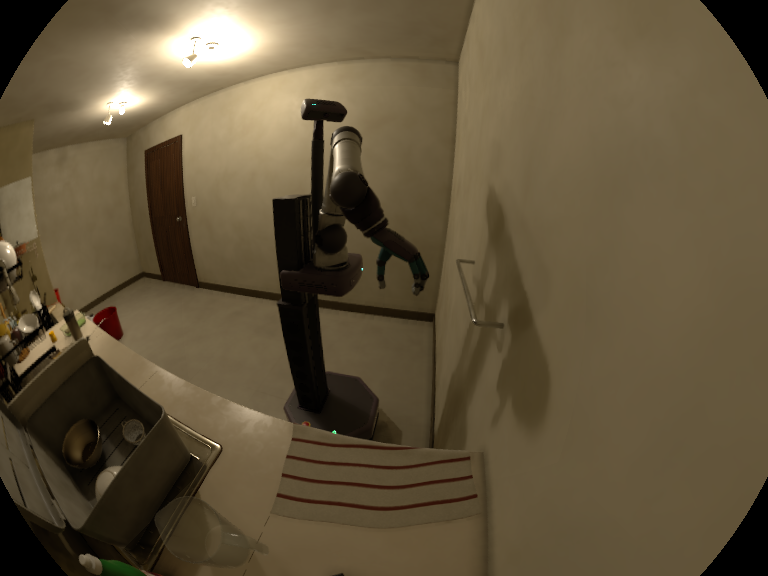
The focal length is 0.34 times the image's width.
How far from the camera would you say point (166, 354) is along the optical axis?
1.746 meters

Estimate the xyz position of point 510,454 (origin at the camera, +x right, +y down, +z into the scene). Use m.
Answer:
(0.231, 0.304, 0.362)

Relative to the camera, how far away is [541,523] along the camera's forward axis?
191mm

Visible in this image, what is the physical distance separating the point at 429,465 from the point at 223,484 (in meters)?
0.464

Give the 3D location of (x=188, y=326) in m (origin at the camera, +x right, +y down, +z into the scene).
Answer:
(-2.085, 0.411, 2.179)

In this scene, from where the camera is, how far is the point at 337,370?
189.7cm

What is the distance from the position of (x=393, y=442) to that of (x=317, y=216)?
1304 millimetres

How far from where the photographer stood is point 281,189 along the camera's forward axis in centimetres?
225.8

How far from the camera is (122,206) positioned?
2498 millimetres

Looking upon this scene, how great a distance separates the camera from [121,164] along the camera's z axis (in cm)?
223.7

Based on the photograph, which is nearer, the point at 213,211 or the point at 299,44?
the point at 299,44

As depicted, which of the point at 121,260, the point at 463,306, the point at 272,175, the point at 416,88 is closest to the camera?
the point at 463,306

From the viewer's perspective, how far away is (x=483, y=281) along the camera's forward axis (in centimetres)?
79.6

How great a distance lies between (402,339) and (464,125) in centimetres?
180.8

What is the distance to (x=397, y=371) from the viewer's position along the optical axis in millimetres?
1925

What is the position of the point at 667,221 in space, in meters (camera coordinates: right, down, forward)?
(0.240, -0.056, 0.117)

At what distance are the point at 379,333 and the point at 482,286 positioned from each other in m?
1.671

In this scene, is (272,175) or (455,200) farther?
(272,175)

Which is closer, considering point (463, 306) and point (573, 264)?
point (573, 264)

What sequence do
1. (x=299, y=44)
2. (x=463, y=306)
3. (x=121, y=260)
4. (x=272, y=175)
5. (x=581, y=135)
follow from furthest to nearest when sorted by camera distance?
(x=121, y=260), (x=272, y=175), (x=299, y=44), (x=463, y=306), (x=581, y=135)

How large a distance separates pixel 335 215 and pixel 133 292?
4.222 meters

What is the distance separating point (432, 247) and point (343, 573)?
2.265 m

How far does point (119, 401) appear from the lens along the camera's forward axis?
17.31 inches
